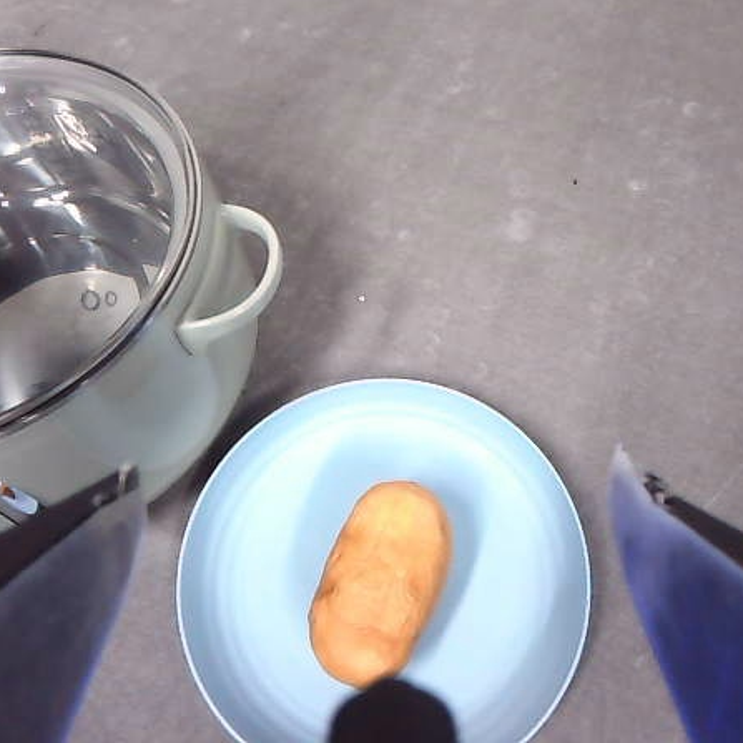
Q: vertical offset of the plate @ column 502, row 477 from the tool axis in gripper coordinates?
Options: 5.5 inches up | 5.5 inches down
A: 5.5 inches down
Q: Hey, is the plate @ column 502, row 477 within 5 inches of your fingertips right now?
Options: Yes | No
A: No
